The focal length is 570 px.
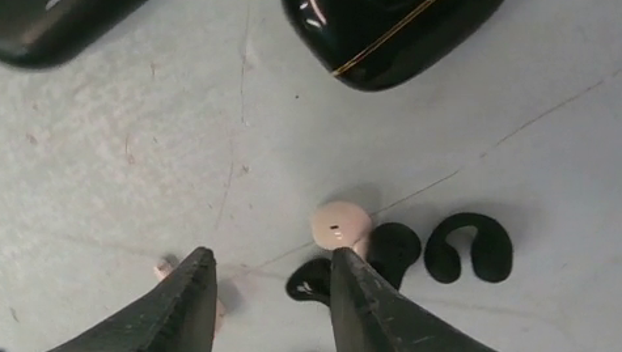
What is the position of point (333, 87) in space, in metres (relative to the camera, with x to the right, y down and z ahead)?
(0.006, -0.026, 0.165)

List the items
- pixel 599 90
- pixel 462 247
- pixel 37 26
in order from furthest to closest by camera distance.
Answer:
pixel 462 247 → pixel 599 90 → pixel 37 26

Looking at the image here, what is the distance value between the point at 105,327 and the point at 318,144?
0.318 ft

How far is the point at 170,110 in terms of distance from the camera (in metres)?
0.170

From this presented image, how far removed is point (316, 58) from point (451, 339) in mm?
85

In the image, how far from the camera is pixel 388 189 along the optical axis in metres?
0.179

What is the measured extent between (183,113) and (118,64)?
0.94 inches

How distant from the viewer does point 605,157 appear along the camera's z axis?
0.171 meters

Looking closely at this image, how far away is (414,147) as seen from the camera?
17.2 cm

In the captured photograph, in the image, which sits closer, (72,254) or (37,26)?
(37,26)

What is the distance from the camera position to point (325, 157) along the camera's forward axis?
6.88 inches

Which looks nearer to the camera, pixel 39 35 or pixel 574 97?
pixel 39 35

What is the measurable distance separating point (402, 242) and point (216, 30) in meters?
0.084

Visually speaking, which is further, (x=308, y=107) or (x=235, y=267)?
(x=235, y=267)

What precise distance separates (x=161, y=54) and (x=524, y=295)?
0.463 ft

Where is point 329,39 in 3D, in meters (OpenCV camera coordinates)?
(0.004, -0.033, 0.140)

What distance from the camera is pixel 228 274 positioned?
7.67 inches

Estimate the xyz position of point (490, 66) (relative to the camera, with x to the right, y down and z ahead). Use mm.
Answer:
(50, -31, 161)

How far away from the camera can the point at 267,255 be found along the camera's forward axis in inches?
7.51

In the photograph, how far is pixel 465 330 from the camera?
0.657 feet

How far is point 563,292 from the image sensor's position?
0.192 m

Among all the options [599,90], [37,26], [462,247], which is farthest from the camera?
[462,247]

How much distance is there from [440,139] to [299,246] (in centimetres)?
5.7
